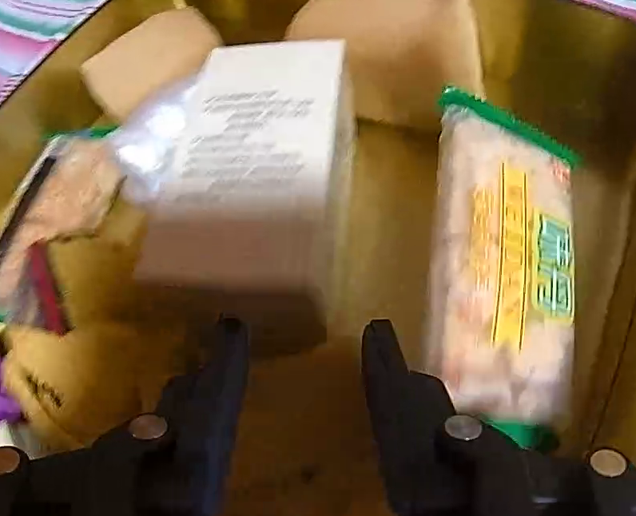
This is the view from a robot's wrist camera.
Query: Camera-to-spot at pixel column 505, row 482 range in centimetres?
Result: 6.7 cm
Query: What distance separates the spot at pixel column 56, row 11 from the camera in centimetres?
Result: 33.5 cm
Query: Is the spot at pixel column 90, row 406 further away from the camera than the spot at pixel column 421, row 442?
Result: yes
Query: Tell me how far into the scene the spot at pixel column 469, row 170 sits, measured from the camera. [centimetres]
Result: 14.0 cm
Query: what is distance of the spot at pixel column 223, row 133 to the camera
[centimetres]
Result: 14.7 cm
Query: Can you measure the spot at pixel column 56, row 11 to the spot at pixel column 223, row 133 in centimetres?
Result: 31.7 cm
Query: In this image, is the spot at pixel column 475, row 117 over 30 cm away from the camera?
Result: no
